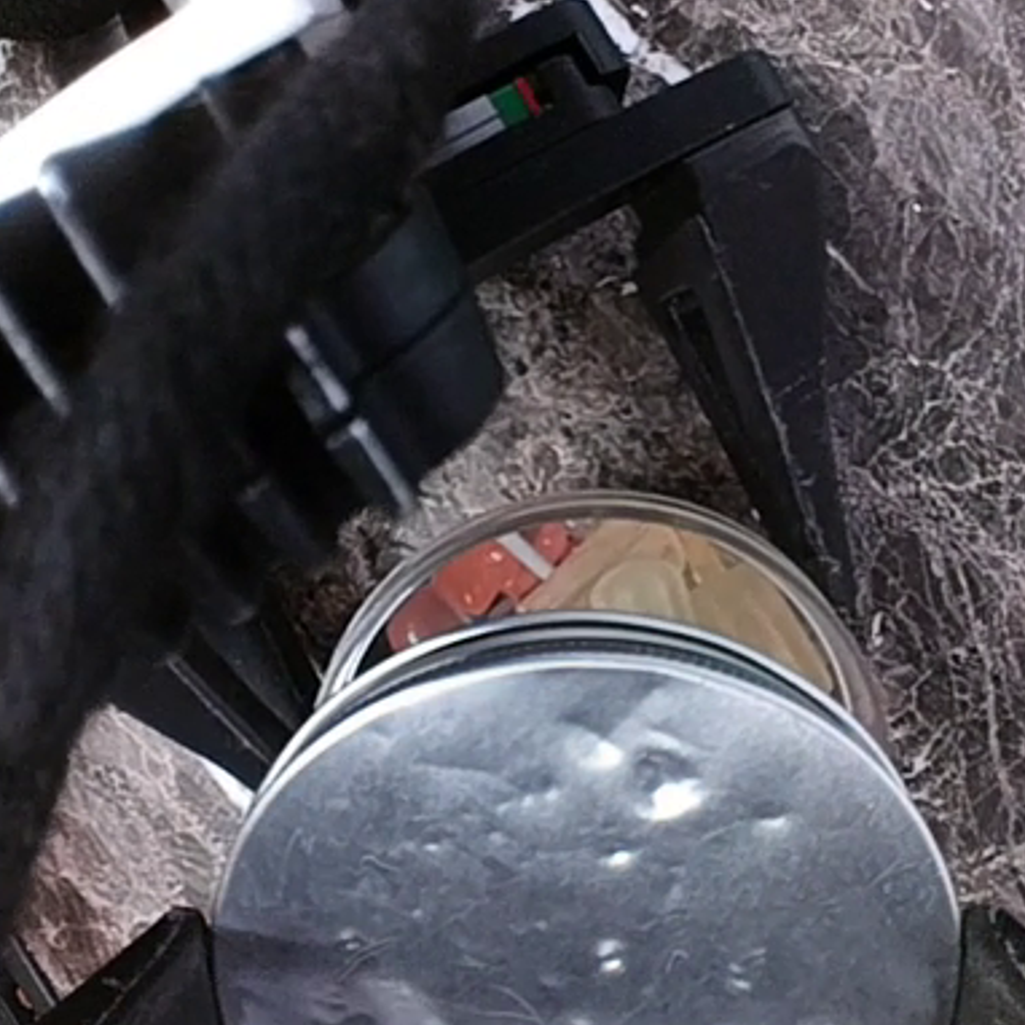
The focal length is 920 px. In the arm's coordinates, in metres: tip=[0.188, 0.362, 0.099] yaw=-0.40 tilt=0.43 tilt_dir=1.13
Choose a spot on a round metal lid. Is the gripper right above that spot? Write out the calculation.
Round metal lid: pixel (578, 889)
Going straight down, the gripper lands at: (581, 969)
Gap right in the image ~ -0.001 m
Gap up in the image ~ 0.015 m
Image right, in the arm's axes = (cos(yaw), sin(yaw)) = (cos(-0.40), sin(-0.40)) = (0.921, -0.389)
Image up, in the arm's axes = (-sin(yaw), cos(yaw)) = (0.389, 0.921)
Move = gap right * image right + gap up * image up = -0.001 * (0.921, -0.389) + 0.015 * (0.389, 0.921) = (0.005, 0.014) m
Target = tip + move = (0.188, 0.362) + (0.005, 0.014) = (0.193, 0.376) m
Length of the move = sqrt(0.005**2 + 0.014**2) = 0.015 m
Lined up (within 0.02 m)? 0.015 < 0.02, so yes
